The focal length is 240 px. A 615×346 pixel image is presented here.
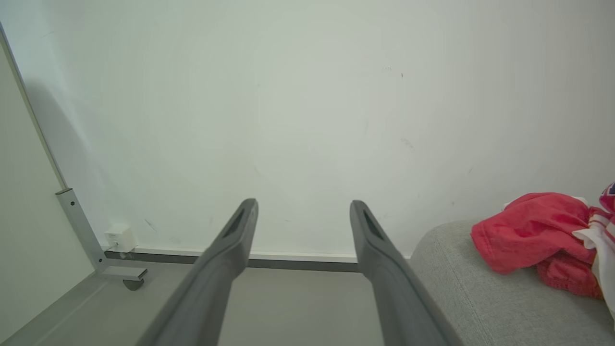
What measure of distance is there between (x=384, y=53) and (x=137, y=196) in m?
0.895

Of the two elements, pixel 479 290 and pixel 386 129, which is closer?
pixel 479 290

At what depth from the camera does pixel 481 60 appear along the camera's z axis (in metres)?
0.496

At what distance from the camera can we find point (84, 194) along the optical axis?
87.1 centimetres

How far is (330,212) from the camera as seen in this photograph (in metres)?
0.713

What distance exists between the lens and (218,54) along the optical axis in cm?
59.2

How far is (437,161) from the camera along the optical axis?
59.7 centimetres

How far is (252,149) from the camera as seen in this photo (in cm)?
67.8

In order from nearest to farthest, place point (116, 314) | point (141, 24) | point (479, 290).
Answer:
point (479, 290) < point (141, 24) < point (116, 314)

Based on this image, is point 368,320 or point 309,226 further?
point 309,226

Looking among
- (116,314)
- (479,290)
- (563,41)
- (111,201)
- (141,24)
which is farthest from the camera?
(111,201)

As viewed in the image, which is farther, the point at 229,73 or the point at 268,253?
the point at 268,253

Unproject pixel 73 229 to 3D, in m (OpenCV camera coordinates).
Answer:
(-0.745, 0.124, 0.723)

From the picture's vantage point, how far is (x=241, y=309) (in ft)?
2.275

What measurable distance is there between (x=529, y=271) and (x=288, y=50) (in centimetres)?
60.9

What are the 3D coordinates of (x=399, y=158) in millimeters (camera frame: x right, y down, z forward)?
(240, -85, 613)

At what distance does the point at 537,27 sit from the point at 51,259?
1357mm

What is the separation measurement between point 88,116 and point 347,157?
32.88 inches

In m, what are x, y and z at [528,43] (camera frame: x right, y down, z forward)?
(0.462, -0.309, 0.465)

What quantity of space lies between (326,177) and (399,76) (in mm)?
305

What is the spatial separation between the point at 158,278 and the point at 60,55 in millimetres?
777

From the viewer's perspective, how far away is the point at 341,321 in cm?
62.6

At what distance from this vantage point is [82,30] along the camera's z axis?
2.051 feet
